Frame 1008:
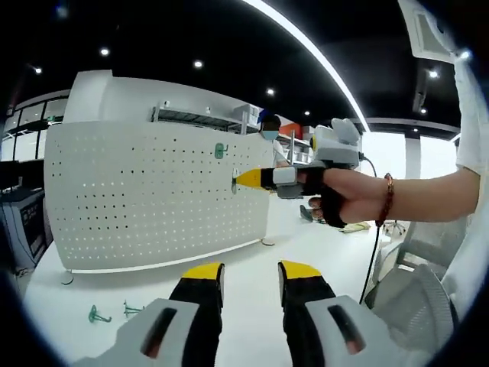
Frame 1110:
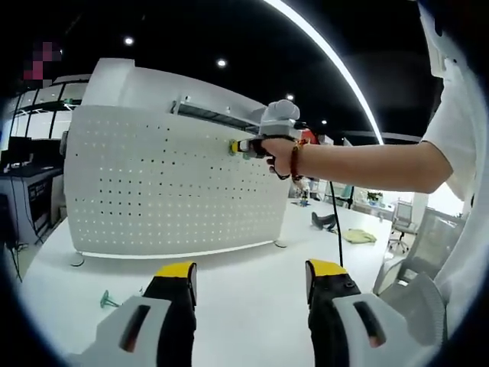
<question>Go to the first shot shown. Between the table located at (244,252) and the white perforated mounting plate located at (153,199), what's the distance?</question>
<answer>328 mm</answer>
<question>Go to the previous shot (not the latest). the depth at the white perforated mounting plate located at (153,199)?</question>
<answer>338 mm</answer>
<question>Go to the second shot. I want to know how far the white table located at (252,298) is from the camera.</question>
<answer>292 mm</answer>
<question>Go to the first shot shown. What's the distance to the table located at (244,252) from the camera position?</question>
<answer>500 mm</answer>
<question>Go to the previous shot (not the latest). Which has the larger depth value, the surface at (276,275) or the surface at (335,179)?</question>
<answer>the surface at (276,275)</answer>
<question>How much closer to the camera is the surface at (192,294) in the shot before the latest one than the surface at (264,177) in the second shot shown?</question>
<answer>454 mm</answer>
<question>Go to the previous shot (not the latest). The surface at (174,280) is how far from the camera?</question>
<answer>317 mm</answer>
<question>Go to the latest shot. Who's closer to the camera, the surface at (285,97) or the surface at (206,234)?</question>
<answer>the surface at (206,234)</answer>
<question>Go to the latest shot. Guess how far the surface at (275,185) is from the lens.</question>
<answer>561 mm</answer>
